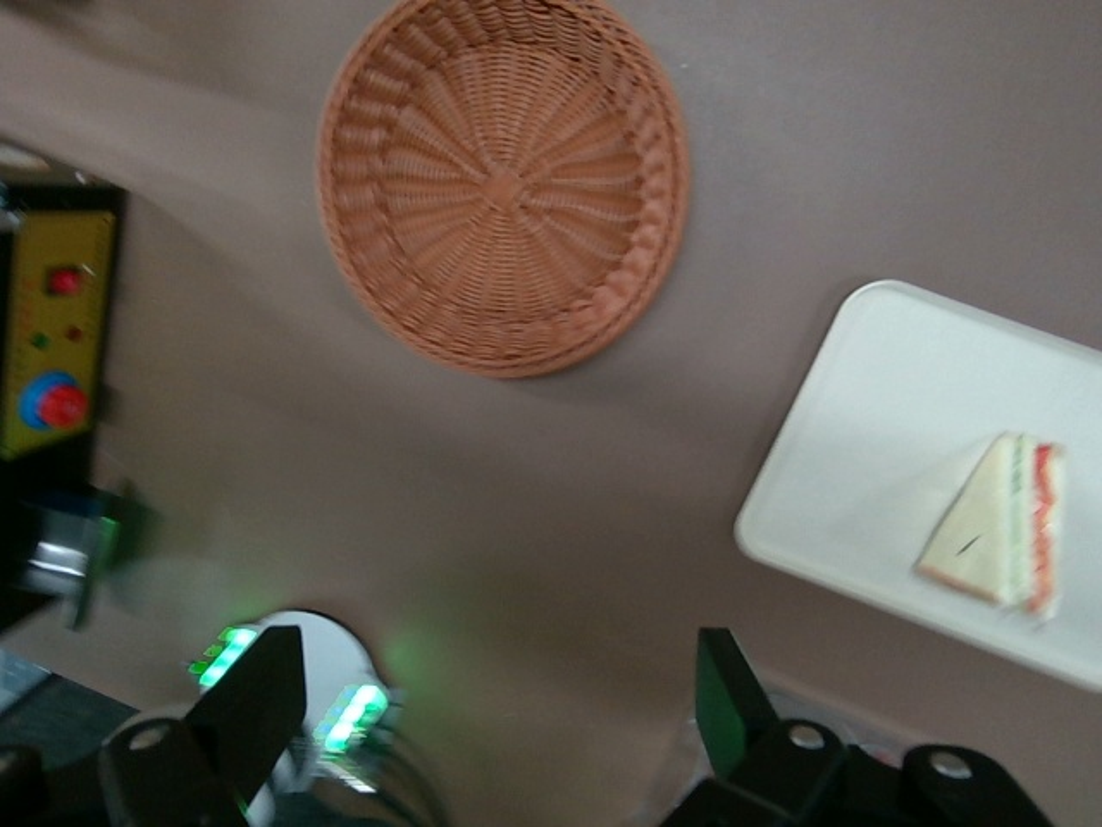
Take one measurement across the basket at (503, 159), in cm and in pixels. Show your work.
Real size ≈ 29.0 cm
Opposite edges: (319, 188), (687, 188)
Size in pixels = 687 - 319 = 368 px
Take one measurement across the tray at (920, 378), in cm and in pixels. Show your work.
Real size ≈ 27.1 cm
Opposite edges: (913, 619), (1026, 328)
Size in pixels = √((1026 - 913)² + (619 - 328)²) = 312 px
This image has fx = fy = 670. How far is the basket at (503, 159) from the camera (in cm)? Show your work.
Depth = focal length × real size / size in pixels = 670 × 29.0 / 368 = 52.8 cm
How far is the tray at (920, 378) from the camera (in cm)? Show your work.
Depth = focal length × real size / size in pixels = 670 × 27.1 / 312 = 58.2 cm
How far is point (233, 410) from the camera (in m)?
0.675
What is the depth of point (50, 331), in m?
0.596
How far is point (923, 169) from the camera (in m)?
0.499
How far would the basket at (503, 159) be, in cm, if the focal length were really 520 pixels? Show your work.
Depth = focal length × real size / size in pixels = 520 × 29.0 / 368 = 41.0 cm
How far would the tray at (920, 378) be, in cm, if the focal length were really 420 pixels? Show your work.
Depth = focal length × real size / size in pixels = 420 × 27.1 / 312 = 36.5 cm
